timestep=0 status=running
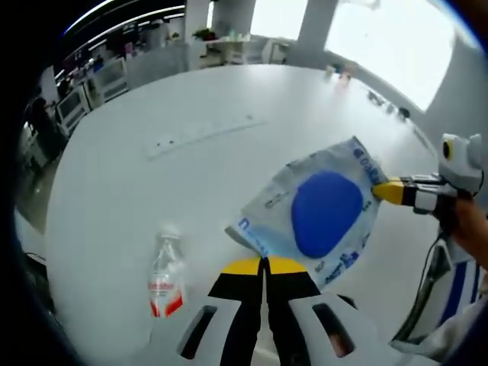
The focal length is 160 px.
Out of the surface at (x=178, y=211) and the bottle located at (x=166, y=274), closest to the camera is the bottle located at (x=166, y=274).
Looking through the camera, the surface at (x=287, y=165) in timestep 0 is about 170 millimetres away.
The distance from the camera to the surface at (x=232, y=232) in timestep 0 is 132 millimetres.
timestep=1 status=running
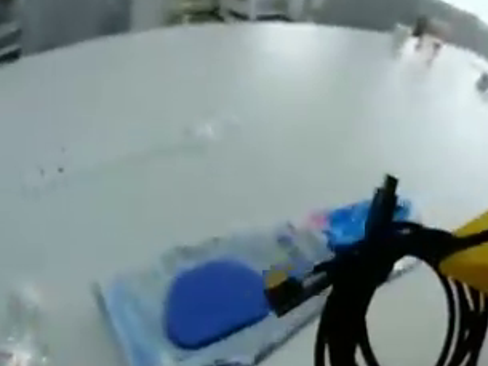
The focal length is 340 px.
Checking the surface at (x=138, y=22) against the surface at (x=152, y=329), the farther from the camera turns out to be the surface at (x=138, y=22).
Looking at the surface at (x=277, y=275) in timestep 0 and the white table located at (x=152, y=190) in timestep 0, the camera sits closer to the surface at (x=277, y=275) in timestep 0.
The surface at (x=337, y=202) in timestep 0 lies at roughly 170 millimetres from the camera.
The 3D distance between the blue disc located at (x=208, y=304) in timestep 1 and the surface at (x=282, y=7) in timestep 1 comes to 2932 millimetres.
